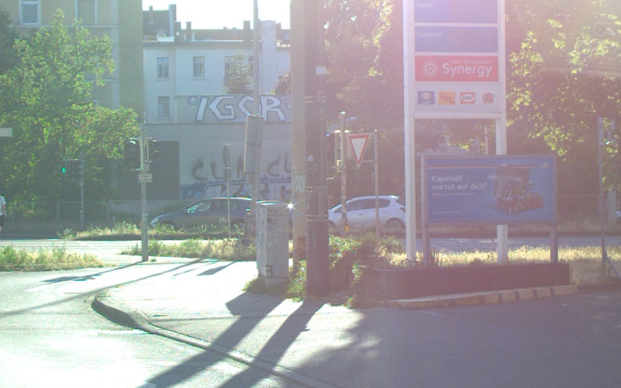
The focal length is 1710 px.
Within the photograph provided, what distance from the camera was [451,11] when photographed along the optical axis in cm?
2959

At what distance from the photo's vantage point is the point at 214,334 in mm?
20761

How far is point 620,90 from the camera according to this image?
113 feet

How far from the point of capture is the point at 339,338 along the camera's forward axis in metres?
18.8

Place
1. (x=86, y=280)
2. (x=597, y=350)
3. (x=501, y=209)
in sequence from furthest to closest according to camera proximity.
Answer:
(x=86, y=280) → (x=501, y=209) → (x=597, y=350)

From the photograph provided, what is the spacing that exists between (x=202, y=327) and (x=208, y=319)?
102 centimetres

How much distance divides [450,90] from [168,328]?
9296mm

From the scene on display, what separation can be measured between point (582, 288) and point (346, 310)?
315cm

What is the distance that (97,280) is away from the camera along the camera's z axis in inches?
1344

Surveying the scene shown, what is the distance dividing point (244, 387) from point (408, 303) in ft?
21.2

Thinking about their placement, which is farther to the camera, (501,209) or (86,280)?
(86,280)

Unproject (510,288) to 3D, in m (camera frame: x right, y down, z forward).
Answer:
(2.64, 1.24, 22.67)

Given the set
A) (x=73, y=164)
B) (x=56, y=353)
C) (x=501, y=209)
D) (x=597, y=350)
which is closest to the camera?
(x=597, y=350)

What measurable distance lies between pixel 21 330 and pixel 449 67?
1064 cm

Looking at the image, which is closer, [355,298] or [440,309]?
[440,309]

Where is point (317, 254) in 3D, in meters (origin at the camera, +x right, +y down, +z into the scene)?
(0.12, 1.05, 29.67)

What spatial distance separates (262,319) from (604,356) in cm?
715

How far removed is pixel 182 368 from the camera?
55.3 feet

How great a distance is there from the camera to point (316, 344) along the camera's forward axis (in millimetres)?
18539

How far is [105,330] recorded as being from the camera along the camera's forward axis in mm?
22266

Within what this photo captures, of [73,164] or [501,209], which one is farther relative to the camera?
[73,164]

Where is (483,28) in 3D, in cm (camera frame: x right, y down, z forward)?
(300, -285, 2969)

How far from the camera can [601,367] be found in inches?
580
